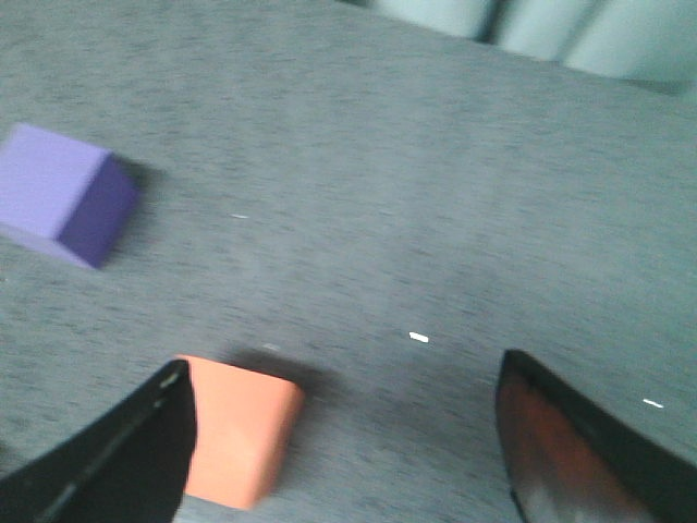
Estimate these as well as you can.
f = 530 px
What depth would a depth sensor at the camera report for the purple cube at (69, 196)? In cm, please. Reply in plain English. 30.2 centimeters from the camera.
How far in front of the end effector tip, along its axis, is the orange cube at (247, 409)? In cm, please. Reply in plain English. 12.0 centimeters or so.
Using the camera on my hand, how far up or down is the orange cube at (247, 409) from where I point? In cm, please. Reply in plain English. Looks like 9.5 centimeters down.
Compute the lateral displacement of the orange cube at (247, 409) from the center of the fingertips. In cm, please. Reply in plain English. Should be 5.1 centimeters to the left.
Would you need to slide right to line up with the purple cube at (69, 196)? No
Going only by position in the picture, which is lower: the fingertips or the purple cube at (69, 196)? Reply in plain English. In the picture, the fingertips appear lower than the purple cube at (69, 196).
